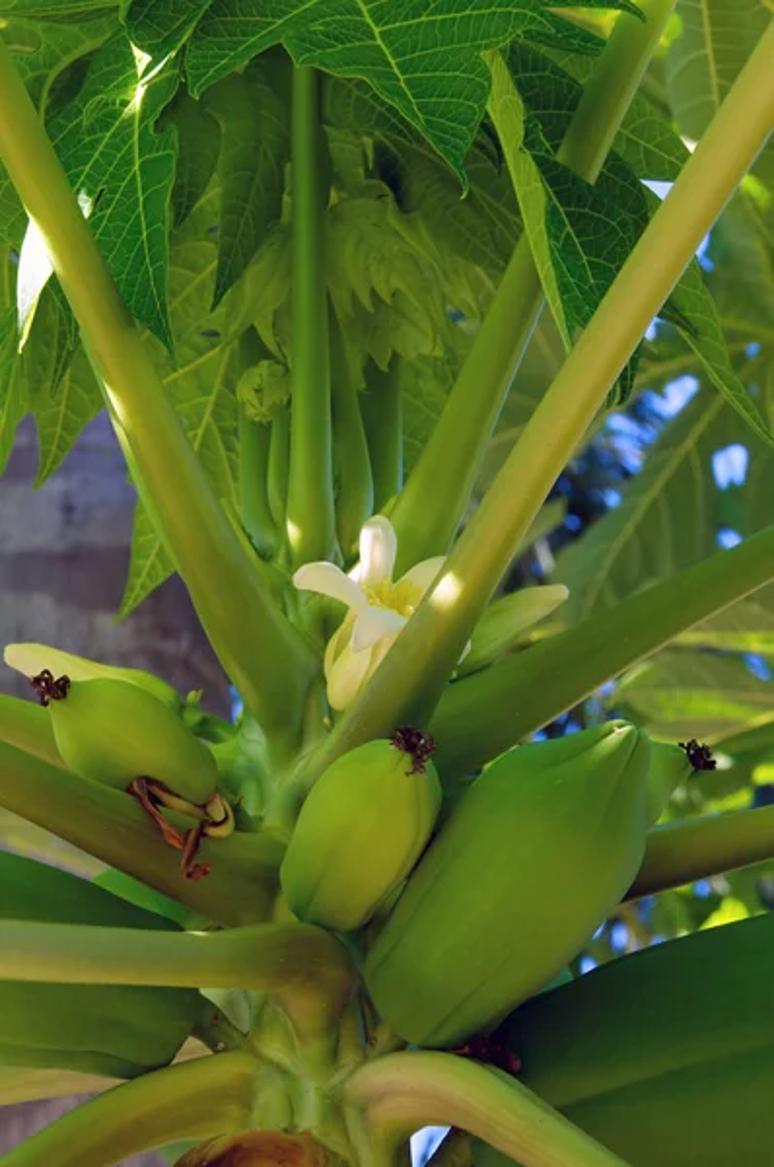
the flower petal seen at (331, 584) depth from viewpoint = 71.3 centimetres
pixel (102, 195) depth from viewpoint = 75.3 centimetres
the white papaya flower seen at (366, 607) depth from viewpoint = 71.3 centimetres
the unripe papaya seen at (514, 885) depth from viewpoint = 63.2 centimetres
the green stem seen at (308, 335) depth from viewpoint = 79.1 centimetres
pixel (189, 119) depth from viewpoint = 80.8 centimetres
